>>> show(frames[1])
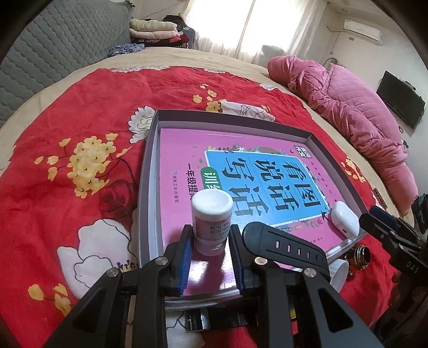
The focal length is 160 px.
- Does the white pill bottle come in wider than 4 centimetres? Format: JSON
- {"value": false}
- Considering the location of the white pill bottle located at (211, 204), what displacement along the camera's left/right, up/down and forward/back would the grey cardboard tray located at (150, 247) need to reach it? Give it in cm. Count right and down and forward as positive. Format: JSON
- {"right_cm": 4.4, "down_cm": -3.3, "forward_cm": -0.7}
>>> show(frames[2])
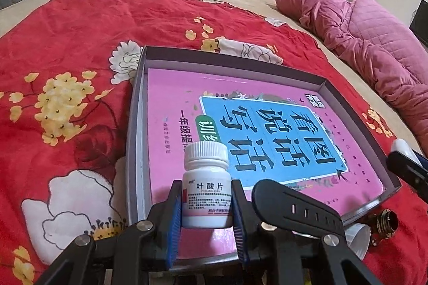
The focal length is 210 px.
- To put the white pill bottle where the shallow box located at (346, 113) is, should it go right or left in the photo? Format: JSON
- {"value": "right"}
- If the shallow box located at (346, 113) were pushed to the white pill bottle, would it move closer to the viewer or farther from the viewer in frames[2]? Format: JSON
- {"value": "closer"}
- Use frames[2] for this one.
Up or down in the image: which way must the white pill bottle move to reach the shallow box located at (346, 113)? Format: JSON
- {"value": "up"}
